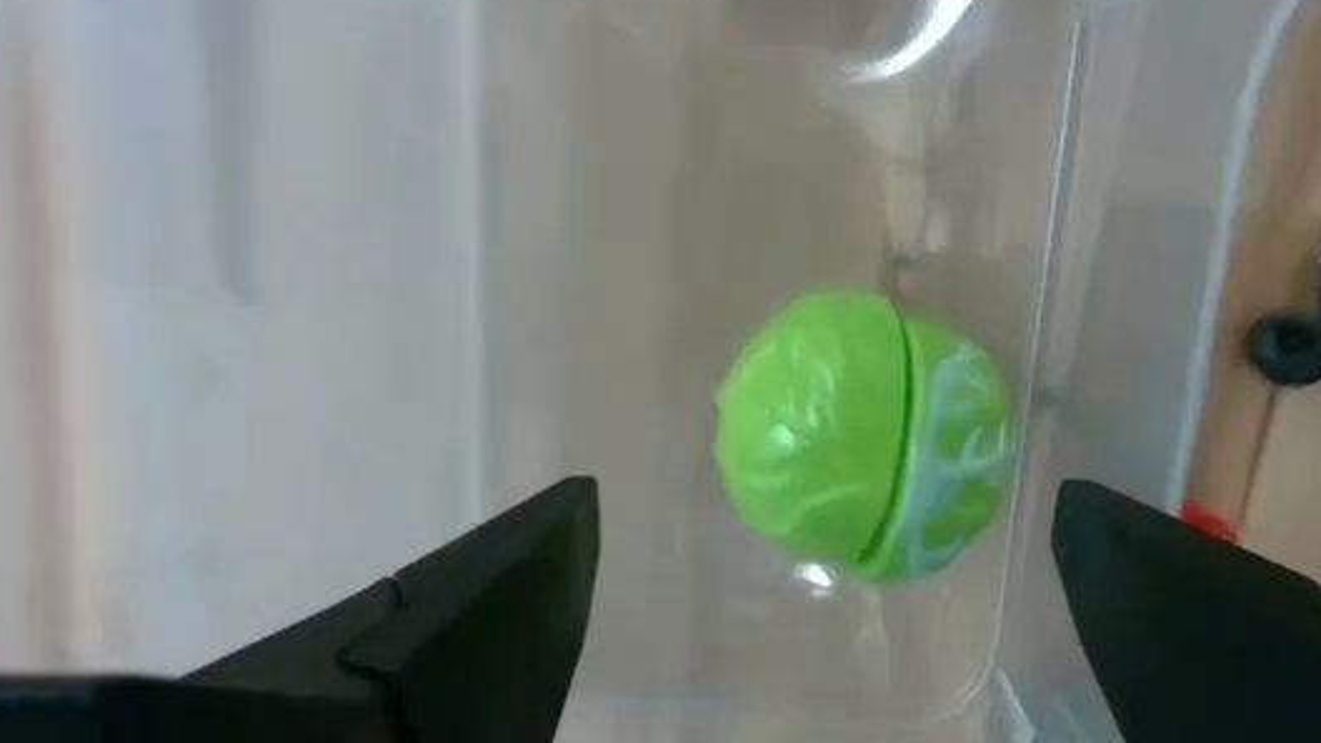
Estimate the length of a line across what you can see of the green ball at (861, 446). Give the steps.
Real size ≈ 4.4 cm
Edges: (807, 560), (922, 321)
Size in the image = √((922 − 807)² + (560 − 321)²) = 265 px
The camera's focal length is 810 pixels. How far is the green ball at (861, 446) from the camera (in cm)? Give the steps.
Depth = focal length × real size ÷ size in the image = 810 × 4.4 ÷ 265 = 13.4 cm
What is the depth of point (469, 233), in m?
0.171
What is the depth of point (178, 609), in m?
0.194
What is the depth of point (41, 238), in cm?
17.7
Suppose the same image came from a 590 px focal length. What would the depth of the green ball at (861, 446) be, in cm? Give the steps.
Depth = focal length × real size ÷ size in the image = 590 × 4.4 ÷ 265 = 9.8 cm
